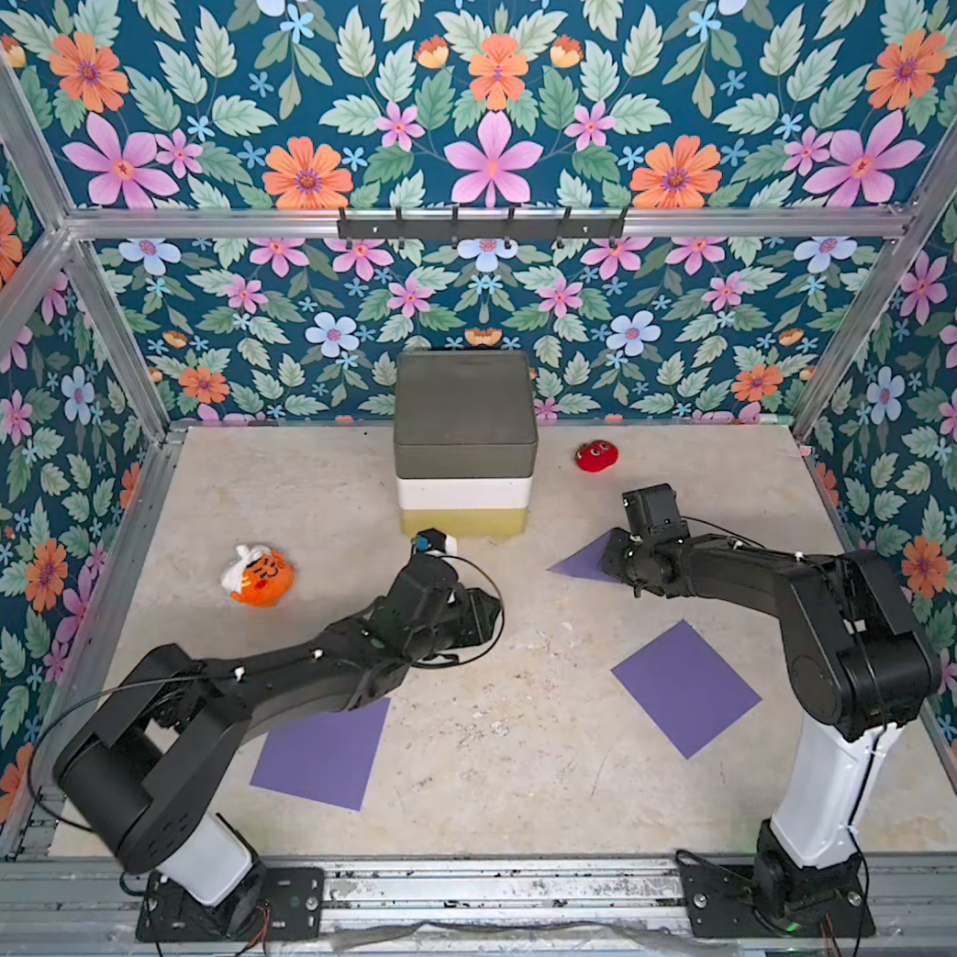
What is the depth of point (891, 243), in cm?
96.8
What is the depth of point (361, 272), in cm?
103.1
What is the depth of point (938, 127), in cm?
87.1
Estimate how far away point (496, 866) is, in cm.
78.2
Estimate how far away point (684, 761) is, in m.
0.85
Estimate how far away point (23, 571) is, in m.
0.90
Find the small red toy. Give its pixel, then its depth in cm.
(595, 457), 113.8 cm
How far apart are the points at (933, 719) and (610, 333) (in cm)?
73.1
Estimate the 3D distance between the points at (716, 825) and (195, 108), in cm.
108.8
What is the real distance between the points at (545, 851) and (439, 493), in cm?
48.3
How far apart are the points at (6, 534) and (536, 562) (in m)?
0.74
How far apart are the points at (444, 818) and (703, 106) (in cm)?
93.9
